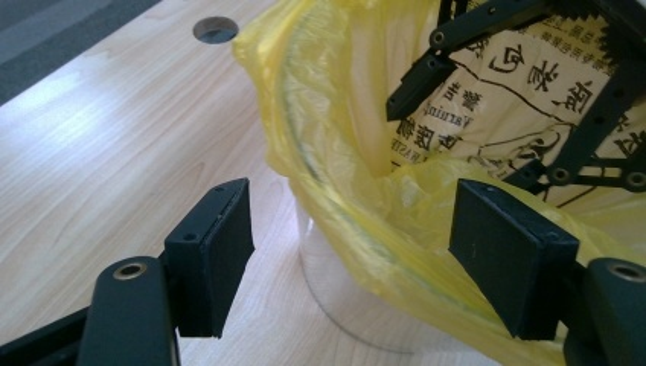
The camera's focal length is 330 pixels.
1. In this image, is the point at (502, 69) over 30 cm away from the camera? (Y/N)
N
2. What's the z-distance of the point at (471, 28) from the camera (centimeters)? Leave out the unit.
14.4
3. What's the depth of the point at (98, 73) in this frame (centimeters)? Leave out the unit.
32.0
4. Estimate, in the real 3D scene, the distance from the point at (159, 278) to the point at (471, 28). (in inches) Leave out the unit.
6.0
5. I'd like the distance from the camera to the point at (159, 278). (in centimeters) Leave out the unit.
6.4
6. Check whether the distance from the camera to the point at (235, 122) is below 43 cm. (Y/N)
Y
